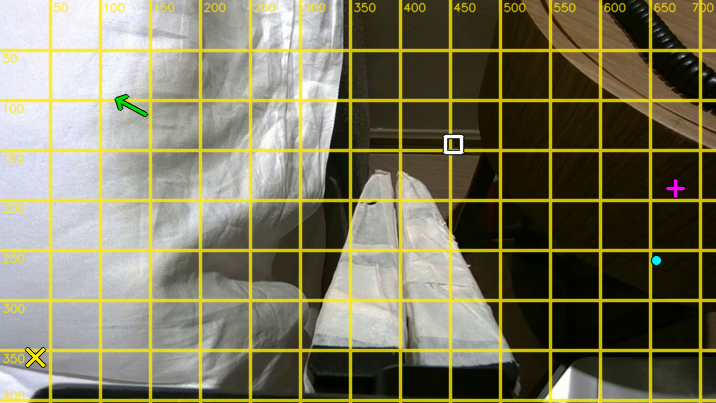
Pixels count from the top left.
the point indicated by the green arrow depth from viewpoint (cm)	16.7
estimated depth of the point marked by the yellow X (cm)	15.9
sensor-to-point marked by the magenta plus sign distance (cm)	22.5
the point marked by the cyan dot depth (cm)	27.5
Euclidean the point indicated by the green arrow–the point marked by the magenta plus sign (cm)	30.2
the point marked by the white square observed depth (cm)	92.3
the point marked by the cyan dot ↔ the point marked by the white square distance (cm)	67.4
